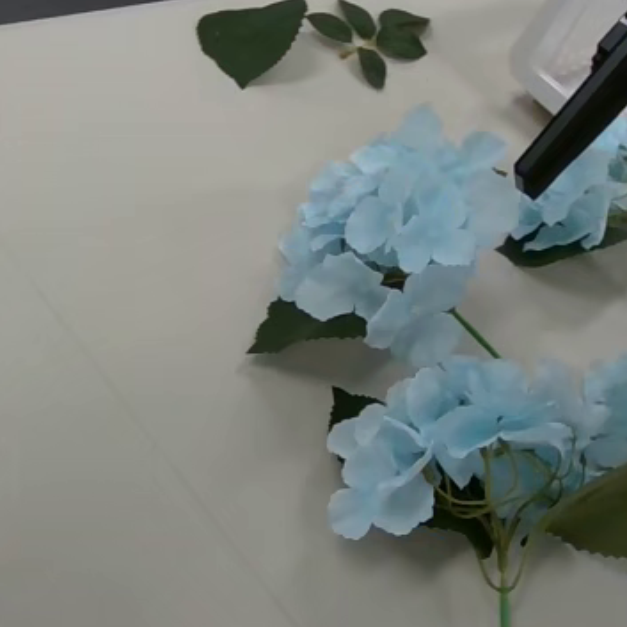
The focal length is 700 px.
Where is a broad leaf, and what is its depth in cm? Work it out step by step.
Location: (244, 48)
Endpoints: (206, 54), (295, 38)
Size in the image = √((295 − 206)² + (54 − 38)²) = 90 px
Actual size ≈ 7.0 cm
Depth = focal length × actual size ÷ size in the image = 700 × 7.0 ÷ 90 = 54.4 cm
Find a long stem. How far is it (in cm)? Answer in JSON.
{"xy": [476, 336], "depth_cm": 46.1}
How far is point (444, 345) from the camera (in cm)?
38.6
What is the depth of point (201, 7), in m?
0.57
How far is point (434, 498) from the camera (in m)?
0.33
